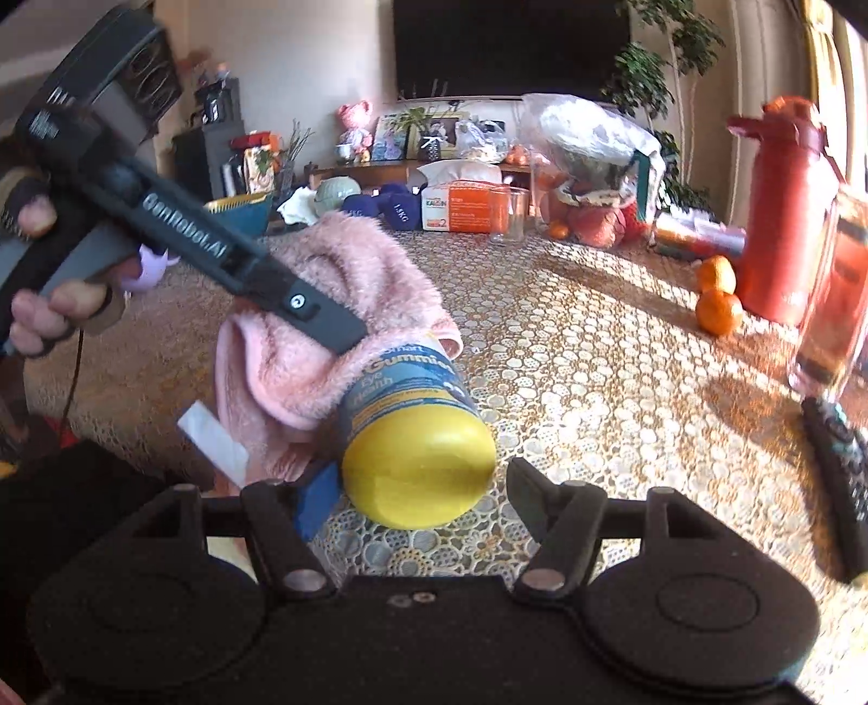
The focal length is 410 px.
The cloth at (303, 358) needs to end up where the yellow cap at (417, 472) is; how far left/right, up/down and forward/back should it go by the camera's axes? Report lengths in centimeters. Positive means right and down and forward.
(5.0, 3.5, -5.0)
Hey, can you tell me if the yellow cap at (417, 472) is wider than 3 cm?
Yes
